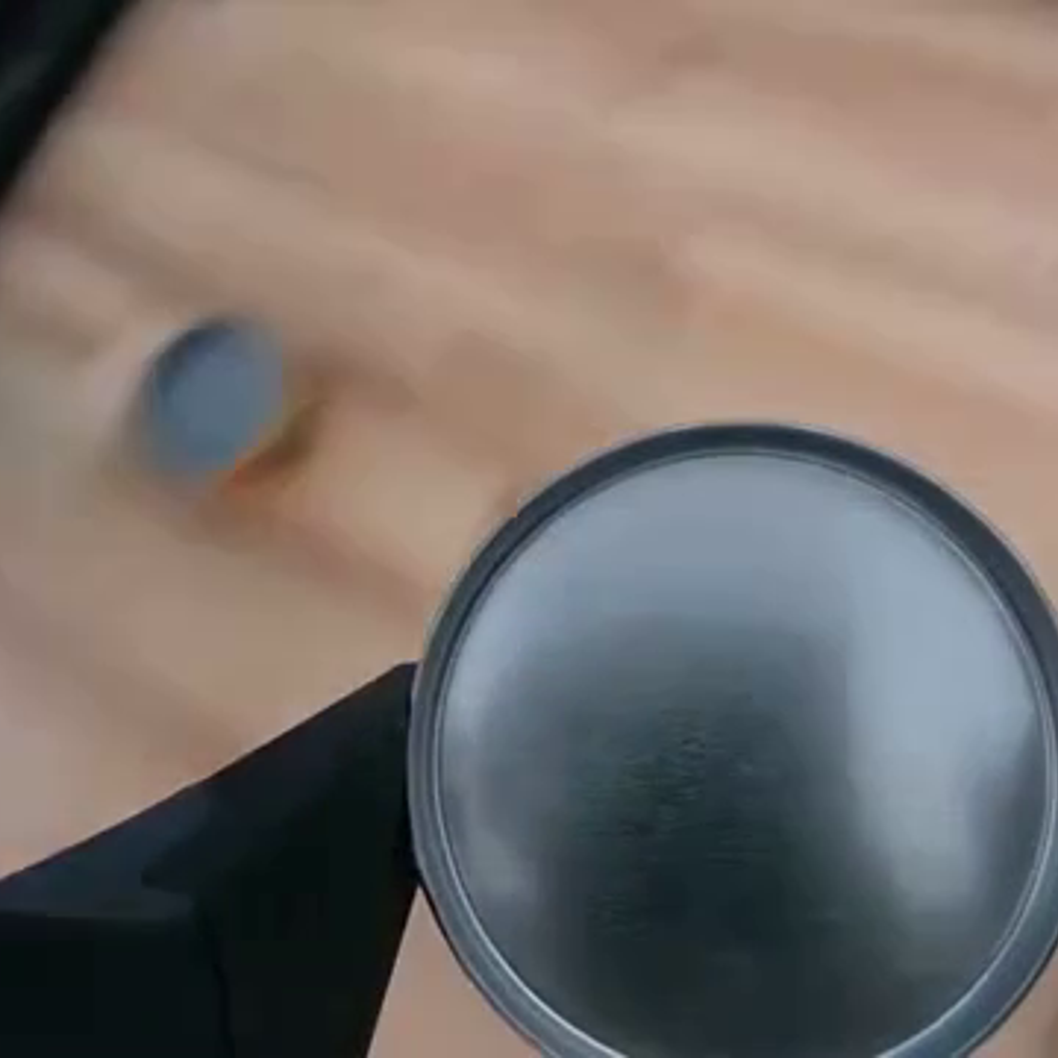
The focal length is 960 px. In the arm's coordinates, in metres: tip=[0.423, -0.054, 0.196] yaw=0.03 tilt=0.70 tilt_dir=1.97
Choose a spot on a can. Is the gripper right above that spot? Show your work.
Can: pixel (745, 780)
Going straight down, the gripper lands at: (745, 700)
Error right in the image ≈ 0.001 m
Error up in the image ≈ -0.009 m
Image right, in the arm's axes = (cos(yaw), sin(yaw)) = (cos(0.03), sin(0.03)) = (1.000, 0.030)
Image up, in the arm's axes = (-sin(yaw), cos(yaw)) = (-0.030, 1.000)
Move = error right × image right + error up × image up = 0.001 × (1.000, 0.030) + (-0.009) × (-0.030, 1.000) = (0.001, -0.009) m
New position = tip + move = (0.423, -0.054) + (0.001, -0.009) = (0.424, -0.063) m
Length of the move = √(0.001² + (-0.009)²) = 0.009 m
Lined up (within 0.02 m)? 0.009 < 0.02, so yes
